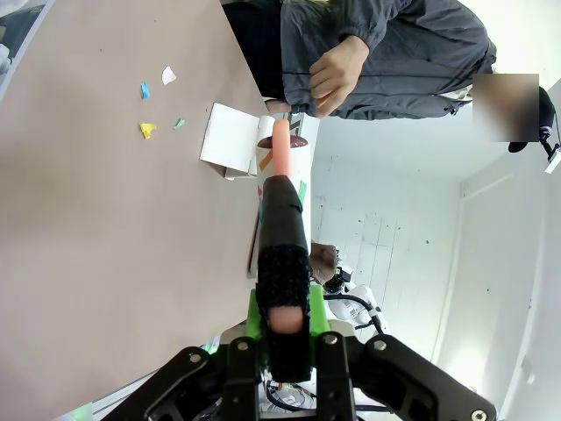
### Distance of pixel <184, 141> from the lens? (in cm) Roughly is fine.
Around 43 cm.

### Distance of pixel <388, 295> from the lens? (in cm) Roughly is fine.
Around 396 cm.

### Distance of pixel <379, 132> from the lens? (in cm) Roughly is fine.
Around 362 cm.

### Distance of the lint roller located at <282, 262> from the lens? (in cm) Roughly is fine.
Around 11 cm.

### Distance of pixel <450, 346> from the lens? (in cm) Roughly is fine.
Around 333 cm.

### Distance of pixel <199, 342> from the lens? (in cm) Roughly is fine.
Around 62 cm.

